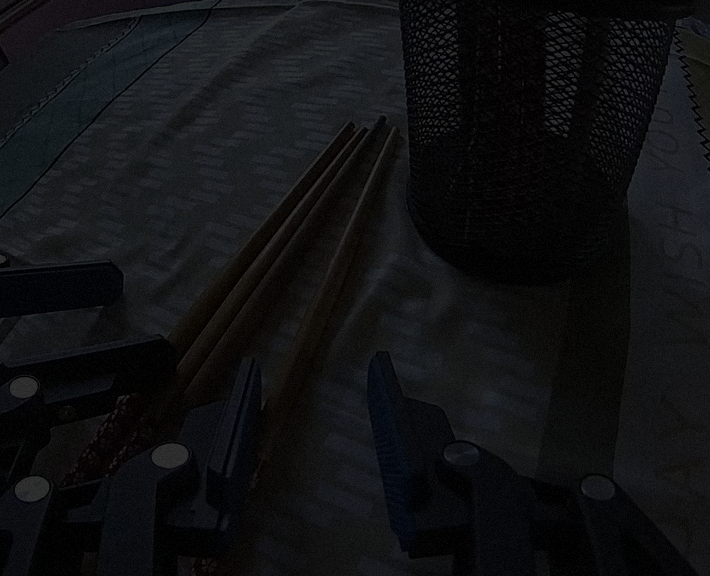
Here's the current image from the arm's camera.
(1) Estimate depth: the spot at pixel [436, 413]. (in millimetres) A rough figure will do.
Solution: 96 mm.
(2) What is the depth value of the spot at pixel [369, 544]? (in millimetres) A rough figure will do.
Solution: 106 mm.
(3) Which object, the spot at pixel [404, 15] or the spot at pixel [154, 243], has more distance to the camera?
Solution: The spot at pixel [154, 243].
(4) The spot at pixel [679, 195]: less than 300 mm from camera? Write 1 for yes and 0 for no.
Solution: 1
